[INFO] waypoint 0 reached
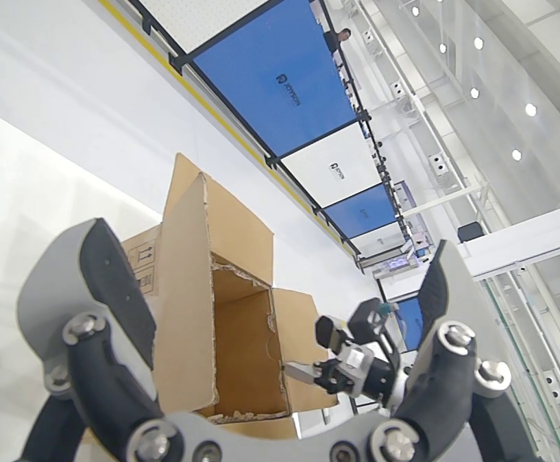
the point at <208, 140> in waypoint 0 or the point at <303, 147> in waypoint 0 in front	The point at <208, 140> in waypoint 0
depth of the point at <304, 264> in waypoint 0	3.50 meters
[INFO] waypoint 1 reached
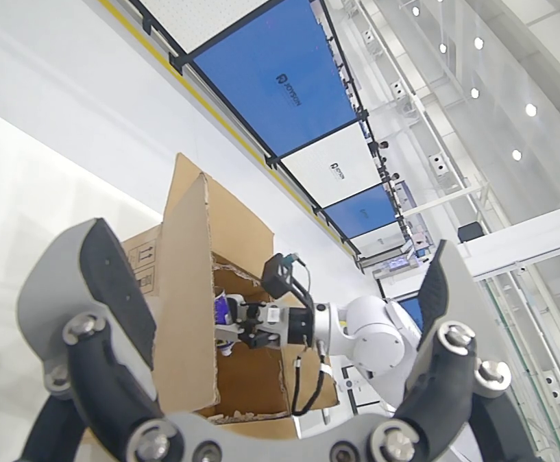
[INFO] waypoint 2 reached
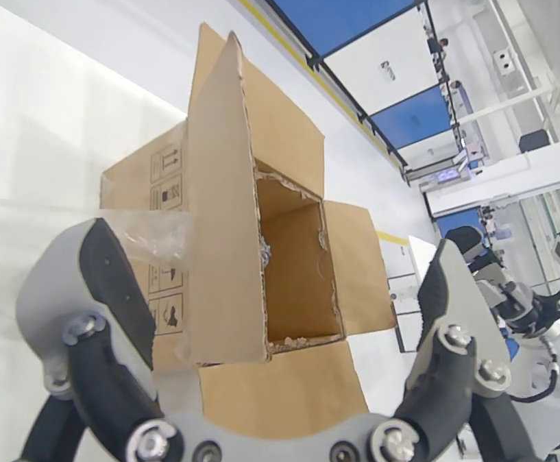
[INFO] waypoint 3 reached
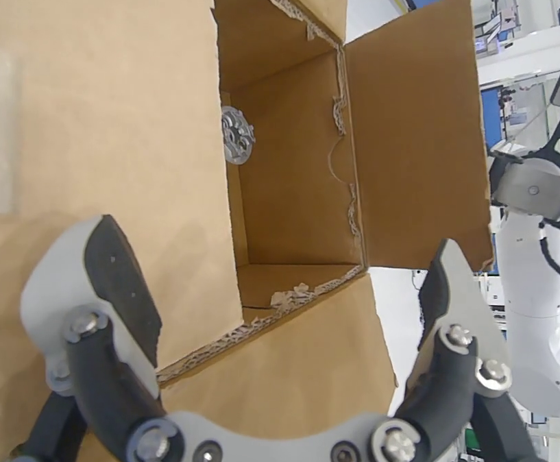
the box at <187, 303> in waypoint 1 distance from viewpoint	0.31 meters
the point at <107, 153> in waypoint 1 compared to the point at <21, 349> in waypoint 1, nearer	The point at <21, 349> in waypoint 1
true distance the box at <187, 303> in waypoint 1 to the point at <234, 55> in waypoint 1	2.57 meters
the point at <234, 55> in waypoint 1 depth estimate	2.45 meters
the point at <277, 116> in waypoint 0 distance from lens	3.07 meters
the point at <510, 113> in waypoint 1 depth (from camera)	6.11 meters
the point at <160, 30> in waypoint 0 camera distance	2.17 meters
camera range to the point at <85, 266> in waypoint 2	0.08 meters
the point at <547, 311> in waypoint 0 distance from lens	6.63 meters
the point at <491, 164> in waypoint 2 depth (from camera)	5.56 meters
